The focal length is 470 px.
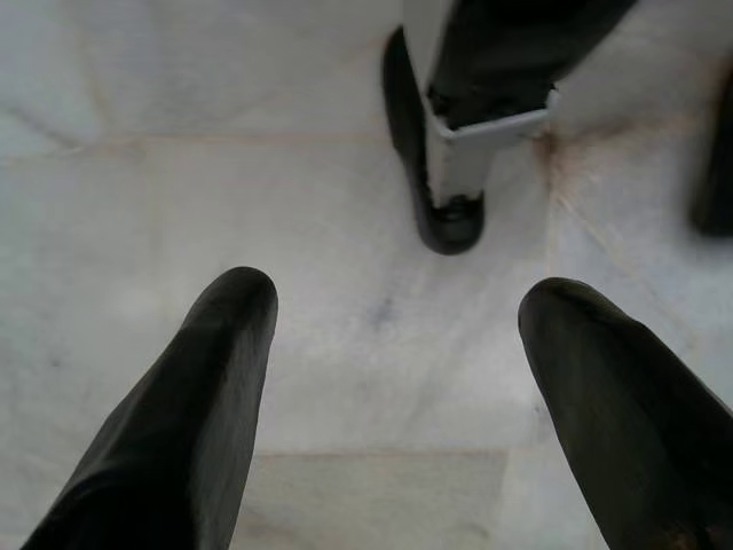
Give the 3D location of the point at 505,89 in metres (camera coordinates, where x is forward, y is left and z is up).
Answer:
(0.222, -0.064, 0.091)

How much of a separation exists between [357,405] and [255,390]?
1.434ft

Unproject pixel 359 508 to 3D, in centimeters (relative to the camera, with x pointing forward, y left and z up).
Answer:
(53.5, 1.5, -26.6)

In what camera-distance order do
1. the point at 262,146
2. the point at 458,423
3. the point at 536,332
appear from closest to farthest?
the point at 536,332
the point at 262,146
the point at 458,423

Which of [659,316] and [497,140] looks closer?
[497,140]

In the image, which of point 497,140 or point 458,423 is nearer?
point 497,140

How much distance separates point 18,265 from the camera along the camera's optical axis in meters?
0.48

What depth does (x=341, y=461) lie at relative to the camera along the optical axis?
1.716 ft

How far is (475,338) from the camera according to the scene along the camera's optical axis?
503mm

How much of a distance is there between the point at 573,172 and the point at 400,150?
0.18 metres

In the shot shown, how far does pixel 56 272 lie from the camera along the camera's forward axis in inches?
19.05

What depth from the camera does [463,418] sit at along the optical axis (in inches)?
20.37

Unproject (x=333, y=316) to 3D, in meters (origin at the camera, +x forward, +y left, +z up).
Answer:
(0.497, 0.041, -0.042)

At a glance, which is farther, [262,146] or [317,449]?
[317,449]

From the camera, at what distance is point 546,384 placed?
0.297 ft

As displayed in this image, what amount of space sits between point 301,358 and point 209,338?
44.4 centimetres

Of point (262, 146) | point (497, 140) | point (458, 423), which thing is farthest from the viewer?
point (458, 423)

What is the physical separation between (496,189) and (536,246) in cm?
7.6

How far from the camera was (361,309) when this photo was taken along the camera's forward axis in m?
0.50

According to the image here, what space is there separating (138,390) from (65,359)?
544mm

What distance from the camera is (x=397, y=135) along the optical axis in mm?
442

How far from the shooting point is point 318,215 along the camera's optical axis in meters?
0.47

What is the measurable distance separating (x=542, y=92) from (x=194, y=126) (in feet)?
1.09
